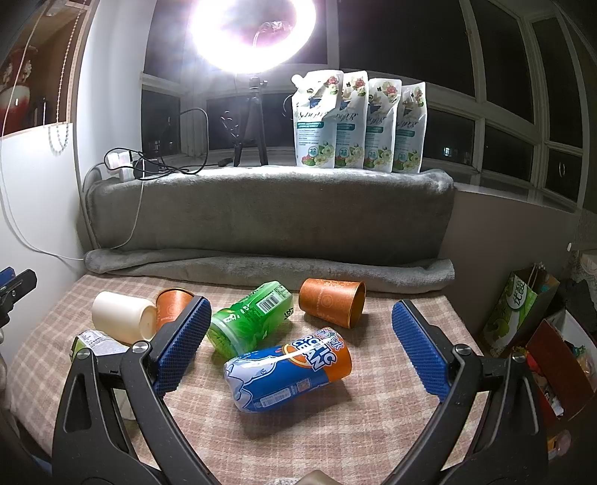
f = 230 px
In the camera's view, should the gripper head right or left to get from the orange cup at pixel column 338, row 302 to the green can at pixel column 239, row 327?
(1) right
(2) left
Answer: (2)
Turn the image upside down: which of the blue can at pixel column 268, row 378 or the orange cup would now appear lower?
(1) the blue can
(2) the orange cup
Answer: (2)
Seen from the camera, does reaching the green can at pixel column 239, row 327 from its left put the hand between the orange cup and the green can at pixel column 239, row 327?
(1) no
(2) yes
Answer: (1)
